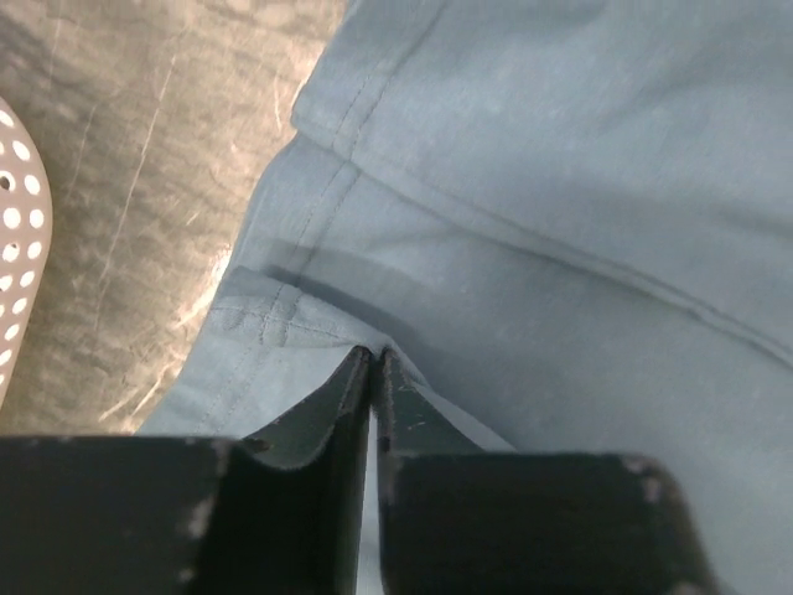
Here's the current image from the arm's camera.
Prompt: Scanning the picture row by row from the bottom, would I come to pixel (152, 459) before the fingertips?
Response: Yes.

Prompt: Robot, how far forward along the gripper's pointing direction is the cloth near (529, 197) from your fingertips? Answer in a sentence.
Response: The along-axis distance from the fingertips to the cloth near (529, 197) works out to 4.4cm.

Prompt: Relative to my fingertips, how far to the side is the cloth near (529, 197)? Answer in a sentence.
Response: The lateral move that lines the hand up with the cloth near (529, 197) is 4.9cm to the right.

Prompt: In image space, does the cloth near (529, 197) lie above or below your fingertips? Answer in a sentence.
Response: The cloth near (529, 197) appears above the fingertips in the camera image.

